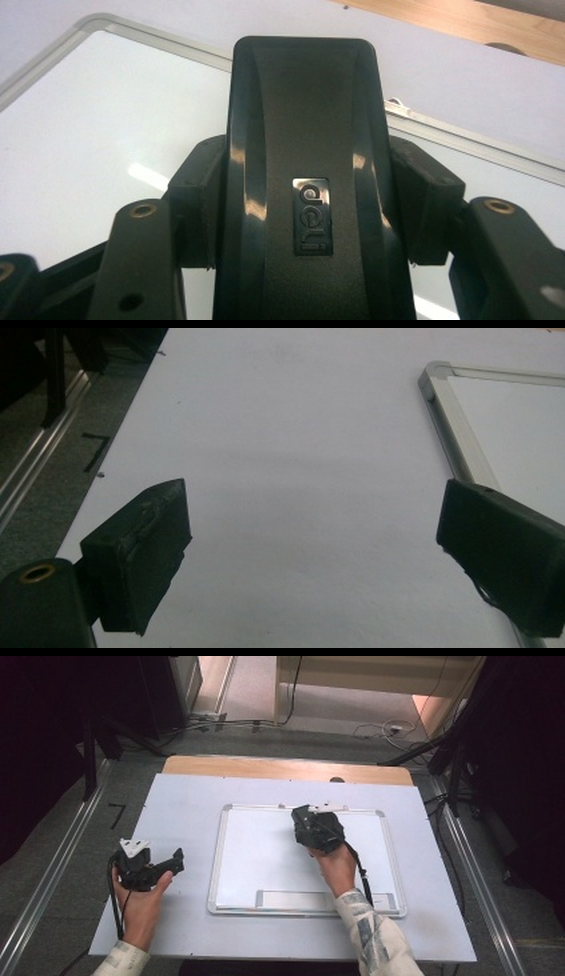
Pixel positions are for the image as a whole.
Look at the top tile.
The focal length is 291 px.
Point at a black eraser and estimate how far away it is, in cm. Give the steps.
Pixel: (302, 180)
Edges: (225, 177), (392, 177)
Span in the image = 392 − 225 = 167 px
Physical span ≈ 4.5 cm
Depth = focal length × physical span / span in the image = 291 × 4.5 / 167 = 7.8 cm
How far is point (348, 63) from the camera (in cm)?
9.1
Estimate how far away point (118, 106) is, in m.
0.196
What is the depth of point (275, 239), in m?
0.072
